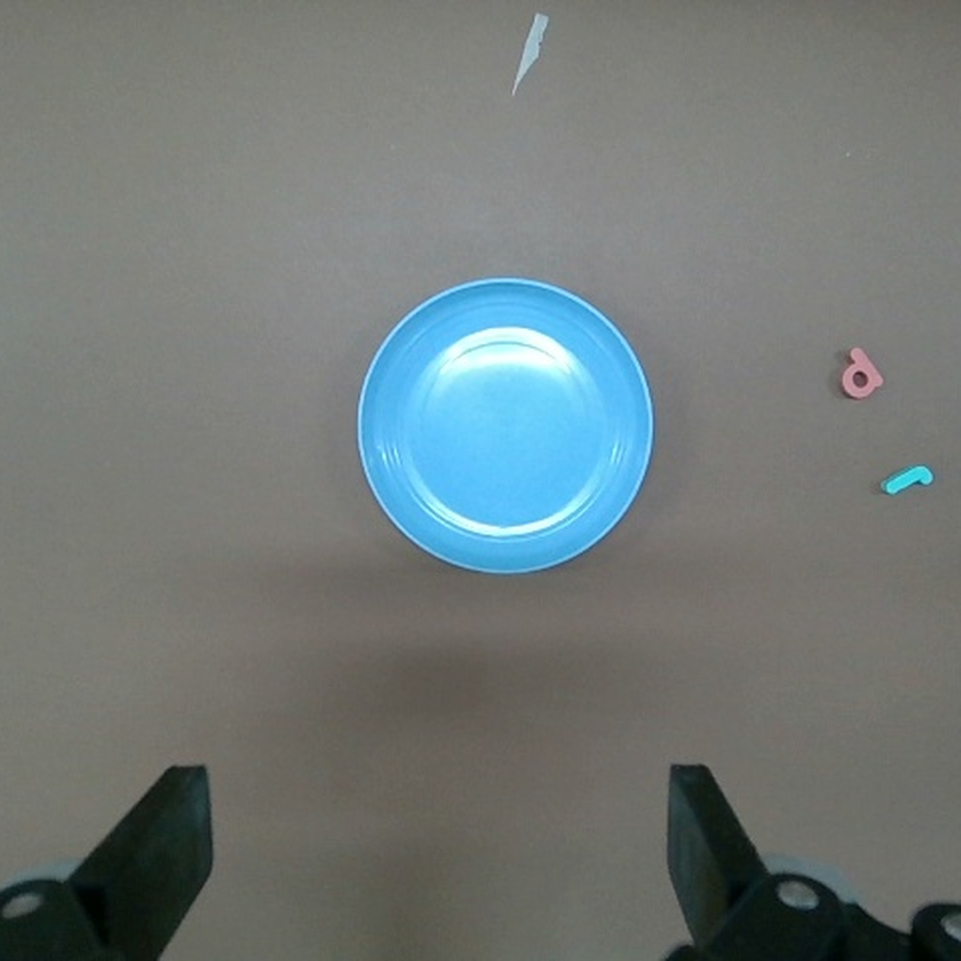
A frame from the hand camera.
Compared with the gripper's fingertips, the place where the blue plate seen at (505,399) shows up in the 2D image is higher.
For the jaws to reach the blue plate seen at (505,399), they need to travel 0.020m right, 0.091m up and 0.383m forward.
